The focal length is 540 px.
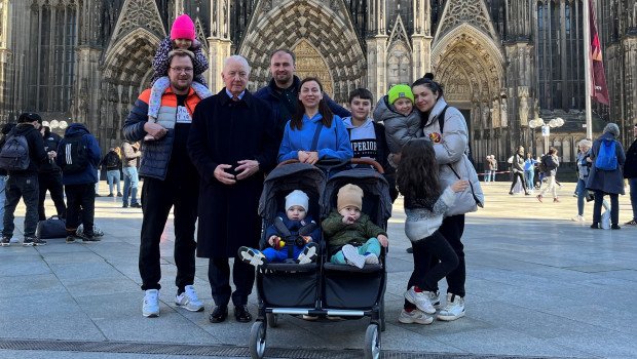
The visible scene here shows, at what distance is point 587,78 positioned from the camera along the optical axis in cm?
1742

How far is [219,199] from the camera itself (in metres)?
4.02

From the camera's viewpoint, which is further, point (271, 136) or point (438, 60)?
point (438, 60)

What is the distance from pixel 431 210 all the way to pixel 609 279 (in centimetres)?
271

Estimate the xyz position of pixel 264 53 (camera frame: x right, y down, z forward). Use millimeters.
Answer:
(-2786, -6501, 28031)

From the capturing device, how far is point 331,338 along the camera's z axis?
3559 millimetres

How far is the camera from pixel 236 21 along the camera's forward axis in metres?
27.8

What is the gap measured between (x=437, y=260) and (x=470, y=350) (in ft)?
3.98

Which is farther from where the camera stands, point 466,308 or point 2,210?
point 2,210

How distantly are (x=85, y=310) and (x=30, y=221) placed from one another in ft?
14.4

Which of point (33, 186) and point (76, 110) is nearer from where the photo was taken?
point (33, 186)

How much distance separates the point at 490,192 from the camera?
68.2 ft

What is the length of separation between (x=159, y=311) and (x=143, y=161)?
1174 millimetres

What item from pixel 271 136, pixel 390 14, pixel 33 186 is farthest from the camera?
pixel 390 14

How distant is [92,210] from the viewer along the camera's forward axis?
8.47 metres

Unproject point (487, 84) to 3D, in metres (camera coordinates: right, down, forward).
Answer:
(8.49, -4.77, 27.25)

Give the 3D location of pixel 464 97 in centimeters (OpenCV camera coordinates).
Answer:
(760, -424, 2819)

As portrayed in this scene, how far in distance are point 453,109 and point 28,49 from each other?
33.7 meters

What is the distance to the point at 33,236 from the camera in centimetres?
807

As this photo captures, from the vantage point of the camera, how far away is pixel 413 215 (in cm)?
397

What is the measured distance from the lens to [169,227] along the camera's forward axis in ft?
34.7

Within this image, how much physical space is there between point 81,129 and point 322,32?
2068 centimetres

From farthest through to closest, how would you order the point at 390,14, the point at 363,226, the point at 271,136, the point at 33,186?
the point at 390,14, the point at 33,186, the point at 271,136, the point at 363,226
